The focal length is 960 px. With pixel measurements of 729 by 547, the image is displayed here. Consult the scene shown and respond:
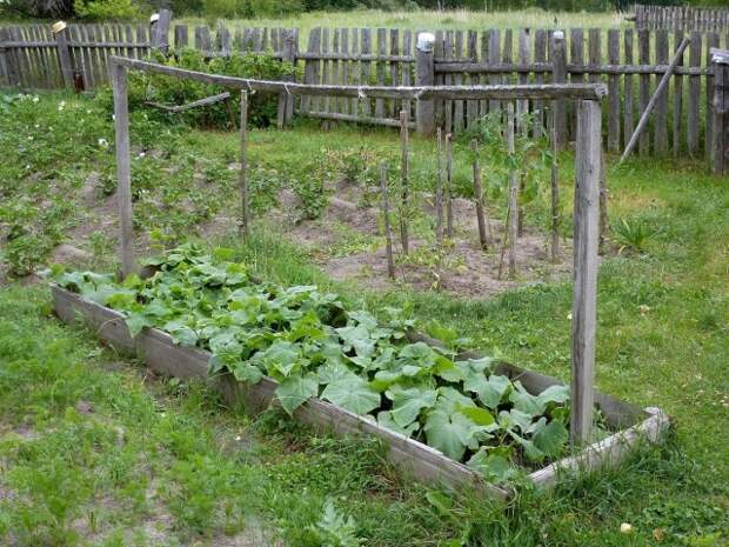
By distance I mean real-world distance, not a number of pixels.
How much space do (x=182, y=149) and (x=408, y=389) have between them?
25.7ft

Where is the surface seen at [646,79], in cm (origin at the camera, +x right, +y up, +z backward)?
(342, 235, -1161)

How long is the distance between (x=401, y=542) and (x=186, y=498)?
3.18 ft

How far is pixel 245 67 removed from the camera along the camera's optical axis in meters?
14.8

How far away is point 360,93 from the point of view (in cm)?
632

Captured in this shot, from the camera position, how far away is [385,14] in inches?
1326

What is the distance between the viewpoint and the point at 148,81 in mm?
14531

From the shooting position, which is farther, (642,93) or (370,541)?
(642,93)

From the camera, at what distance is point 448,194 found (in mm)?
8078

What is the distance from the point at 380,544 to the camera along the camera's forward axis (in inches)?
161

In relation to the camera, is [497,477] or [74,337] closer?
[497,477]

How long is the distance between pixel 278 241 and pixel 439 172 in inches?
67.0

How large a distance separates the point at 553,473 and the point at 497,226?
5152mm

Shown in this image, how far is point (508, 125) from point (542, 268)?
123 centimetres

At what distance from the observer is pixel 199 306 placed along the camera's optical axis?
6.36 m

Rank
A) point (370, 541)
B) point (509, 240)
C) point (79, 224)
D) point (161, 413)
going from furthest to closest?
point (79, 224), point (509, 240), point (161, 413), point (370, 541)

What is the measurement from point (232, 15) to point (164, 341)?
1244 inches

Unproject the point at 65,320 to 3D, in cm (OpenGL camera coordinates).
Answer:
(-217, -34, -693)

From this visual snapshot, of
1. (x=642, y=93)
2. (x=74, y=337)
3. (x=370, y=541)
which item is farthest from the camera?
(x=642, y=93)

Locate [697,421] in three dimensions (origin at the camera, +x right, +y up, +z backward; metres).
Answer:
(1.81, -0.81, -5.21)

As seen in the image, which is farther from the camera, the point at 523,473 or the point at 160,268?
the point at 160,268

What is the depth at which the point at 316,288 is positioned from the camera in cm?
687

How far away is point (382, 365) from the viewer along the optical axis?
5.27 m
